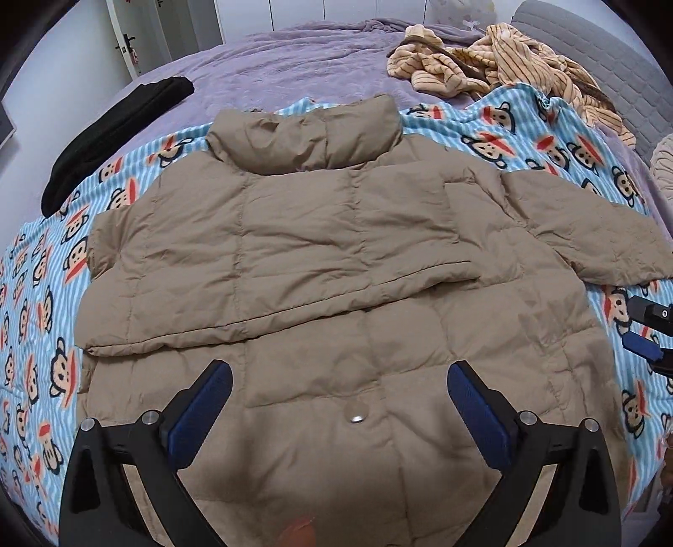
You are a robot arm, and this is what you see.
Question: Taking depth into account, what's the distance between the purple bedspread at 294,67 and the tan quilted puffer jacket at 319,235?
A. 568mm B. 265mm
Answer: A.

Question: how far the point at 468,467 from the metal snap at 356,418
A. 42mm B. 80mm
Answer: B.

Question: How far is the tan quilted puffer jacket at 319,235 from me, looking through this camera?
A. 199mm B. 104mm
Answer: A.

